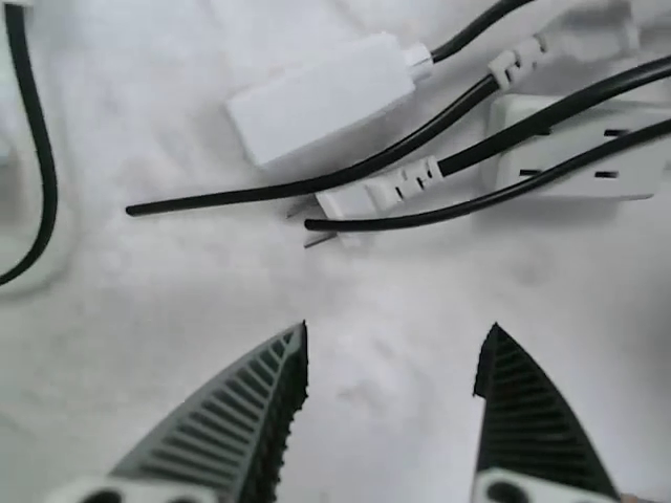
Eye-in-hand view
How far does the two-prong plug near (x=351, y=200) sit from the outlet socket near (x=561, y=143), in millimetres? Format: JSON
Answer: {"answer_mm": 63}
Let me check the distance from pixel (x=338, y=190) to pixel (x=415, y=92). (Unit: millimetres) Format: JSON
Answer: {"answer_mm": 39}
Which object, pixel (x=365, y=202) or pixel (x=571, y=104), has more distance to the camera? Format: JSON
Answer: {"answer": "pixel (x=365, y=202)"}
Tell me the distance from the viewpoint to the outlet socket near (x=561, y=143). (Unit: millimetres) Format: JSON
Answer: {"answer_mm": 134}
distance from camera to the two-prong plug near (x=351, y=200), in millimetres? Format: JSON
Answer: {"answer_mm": 154}
